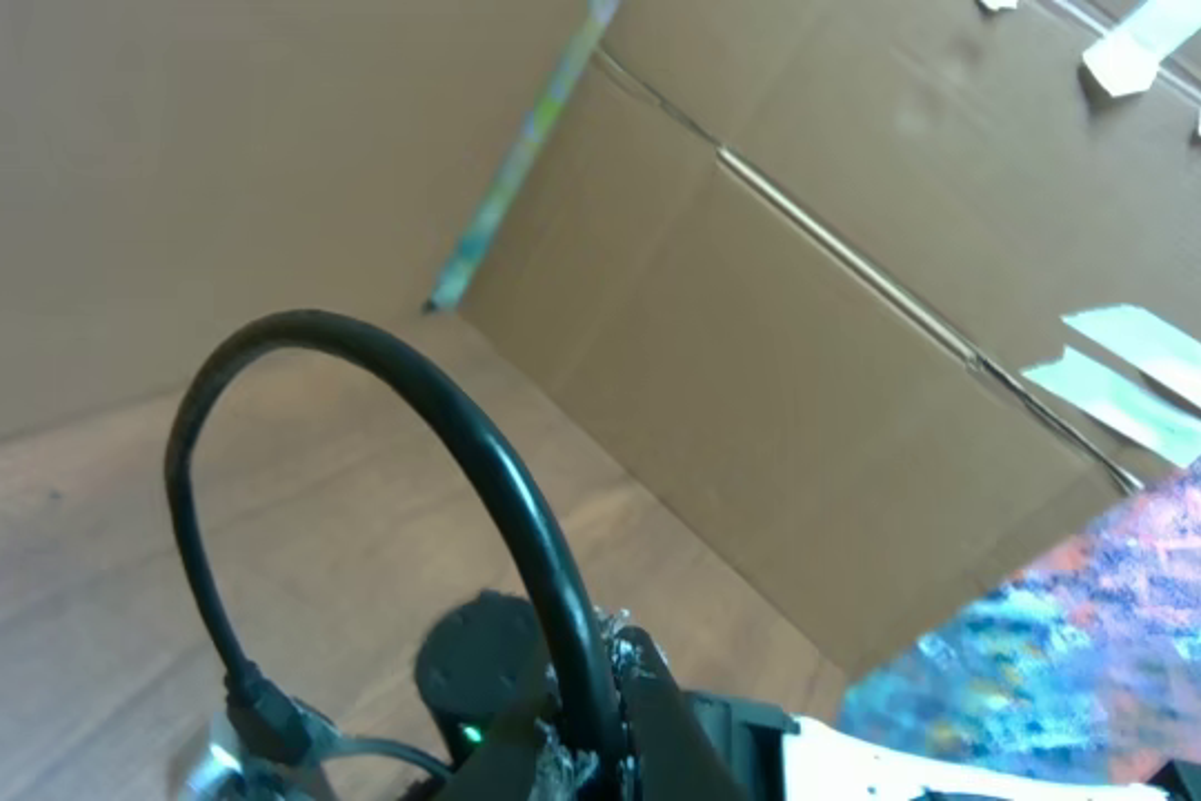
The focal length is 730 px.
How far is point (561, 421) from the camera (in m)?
1.080
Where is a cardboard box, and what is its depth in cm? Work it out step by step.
Location: (844, 190)
Opposite edges: (673, 507), (1078, 69)
Size in the image = sqrt((1078 - 673)^2 + (507 - 69)^2) = 597 px
Actual size: about 69.6 cm
Depth = focal length * actual size / size in the image = 730 * 69.6 / 597 = 85.1 cm
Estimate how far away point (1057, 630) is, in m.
0.867
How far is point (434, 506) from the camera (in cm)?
83.4
